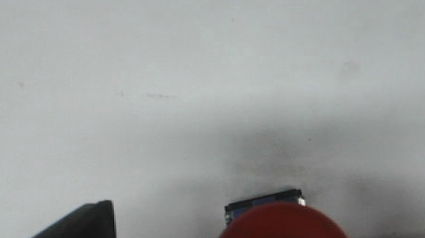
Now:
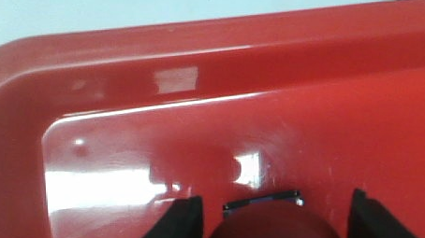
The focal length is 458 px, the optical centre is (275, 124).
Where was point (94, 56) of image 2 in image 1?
out of view
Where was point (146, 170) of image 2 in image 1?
out of view
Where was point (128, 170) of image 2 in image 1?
out of view
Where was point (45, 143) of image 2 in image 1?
out of view
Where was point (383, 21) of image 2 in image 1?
out of view
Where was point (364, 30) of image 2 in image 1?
out of view
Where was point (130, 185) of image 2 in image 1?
out of view
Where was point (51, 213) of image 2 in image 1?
out of view
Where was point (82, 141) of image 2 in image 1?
out of view
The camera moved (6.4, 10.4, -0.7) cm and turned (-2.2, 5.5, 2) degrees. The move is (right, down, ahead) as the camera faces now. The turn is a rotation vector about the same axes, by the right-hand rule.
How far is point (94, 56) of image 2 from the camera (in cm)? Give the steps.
Same point in image 1: out of view, so can't triangulate
Depth ≈ 16.4 cm
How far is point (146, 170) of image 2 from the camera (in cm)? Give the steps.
Same point in image 1: out of view, so can't triangulate
Depth ≈ 18.9 cm
